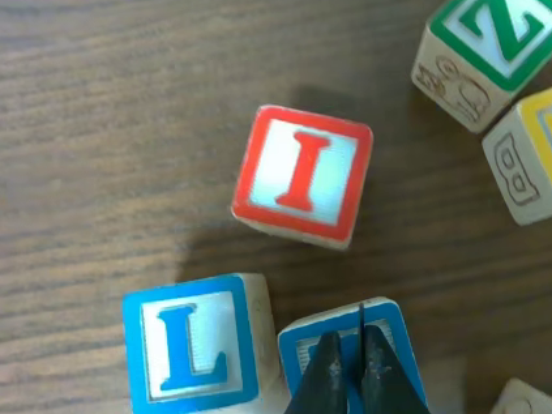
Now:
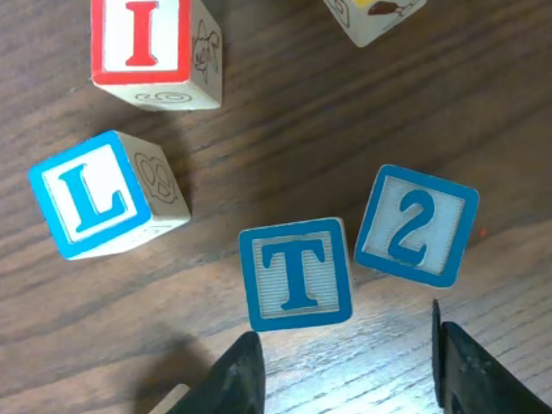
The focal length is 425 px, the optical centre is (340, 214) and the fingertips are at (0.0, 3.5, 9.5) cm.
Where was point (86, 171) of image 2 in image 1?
[194, 317]
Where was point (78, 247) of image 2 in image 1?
[157, 409]
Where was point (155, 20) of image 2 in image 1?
[324, 160]
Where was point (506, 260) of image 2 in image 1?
out of view
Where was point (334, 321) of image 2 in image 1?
out of view
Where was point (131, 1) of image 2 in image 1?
[300, 132]
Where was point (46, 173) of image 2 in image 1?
[145, 305]
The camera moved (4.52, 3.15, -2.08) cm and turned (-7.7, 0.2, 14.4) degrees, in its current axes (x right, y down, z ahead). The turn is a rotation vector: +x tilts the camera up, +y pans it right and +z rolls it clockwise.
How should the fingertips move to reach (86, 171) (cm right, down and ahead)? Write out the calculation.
Match in image 1: (194, 317)
Lens distortion: small
Corrected for the turn = (194, 317) rotated by (7.7, -0.2, -14.4) degrees = (219, 291)
Disparity in x = 219 - 86 = 133 px
Pixels from centre = 219 - 340 = -121 px
Depth = (focal length * move right - pixels from centre * move ahead) / disparity = (425 * 4.52 - (-121) * (-2.08)) / 133 = (1921 - 251.68) / 133 = 1669.32 / 133 = 12.6 cm
Right of the camera = (x - centre x) * depth / focal length = (86 - 340) * 12.6 / 425 = -7.5 cm
Down from the camera = (y - centre y) * depth / focal length = (171 - 214) * 12.6 / 425 = -1.3 cm
Offset = (right, down, depth) - fingertips = (-7.5, -1.3, 12.6) - (0.0, 3.5, 9.5) = (-7.5, -4.8, 3.1) cm
Between the fingers? no
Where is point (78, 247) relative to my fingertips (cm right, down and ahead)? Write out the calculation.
Match in image 1: (157, 409)
Lens distortion: small
Corrected for the turn = (157, 409) rotated by (7.7, -0.2, -14.4) degrees = (210, 381)
Disparity in y = 381 - 247 = 134 px
Pixels from centre = 381 - 214 = 167 px
Depth = (focal length * move down - pixels from centre * move ahead) / disparity = (425 * 3.15 - 167 * (-2.08)) / 134 = (1338.75 - (-347.36)) / 134 = 1686.11 / 134 = 12.6 cm
Right of the camera = (x - centre x) * depth / focal length = (78 - 340) * 12.6 / 425 = -7.8 cm
Down from the camera = (y - centre y) * depth / focal length = (247 - 214) * 12.6 / 425 = 1.0 cm
Offset = (right, down, depth) - fingertips = (-7.8, 1.0, 12.6) - (0.0, 3.5, 9.5) = (-7.8, -2.5, 3.1) cm
Between the fingers? no
